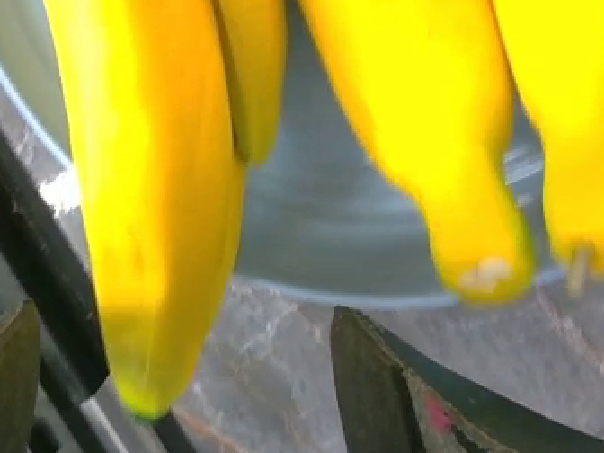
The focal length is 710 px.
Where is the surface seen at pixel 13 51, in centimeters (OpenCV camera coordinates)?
(-8.1, -5.0, 19.0)

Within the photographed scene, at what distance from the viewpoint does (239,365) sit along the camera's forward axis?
9.79 inches

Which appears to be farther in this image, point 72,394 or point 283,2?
point 72,394

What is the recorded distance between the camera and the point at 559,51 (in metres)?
0.109

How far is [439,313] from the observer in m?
0.211

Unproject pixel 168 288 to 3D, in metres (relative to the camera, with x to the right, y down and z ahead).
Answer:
(-0.025, 0.011, 0.127)

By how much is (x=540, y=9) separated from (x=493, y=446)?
65 millimetres

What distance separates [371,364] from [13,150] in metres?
0.185

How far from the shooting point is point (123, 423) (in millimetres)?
298

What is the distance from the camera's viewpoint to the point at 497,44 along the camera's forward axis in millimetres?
118

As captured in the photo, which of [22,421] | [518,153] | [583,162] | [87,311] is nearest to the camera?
[583,162]

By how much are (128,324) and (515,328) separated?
11.8 centimetres

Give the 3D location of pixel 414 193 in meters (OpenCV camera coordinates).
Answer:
(0.018, -0.006, 0.123)

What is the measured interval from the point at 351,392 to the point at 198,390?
0.462 ft

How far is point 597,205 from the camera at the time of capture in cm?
10.2

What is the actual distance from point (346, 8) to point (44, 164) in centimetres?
15.0

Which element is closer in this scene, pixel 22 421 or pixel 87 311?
pixel 22 421

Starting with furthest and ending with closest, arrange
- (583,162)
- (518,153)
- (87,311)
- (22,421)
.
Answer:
(87,311) > (518,153) > (22,421) > (583,162)

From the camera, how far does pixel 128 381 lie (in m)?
0.139

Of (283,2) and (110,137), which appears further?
(283,2)

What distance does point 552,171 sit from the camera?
0.109 metres

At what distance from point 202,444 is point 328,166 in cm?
13.9

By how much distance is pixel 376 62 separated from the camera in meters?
0.122
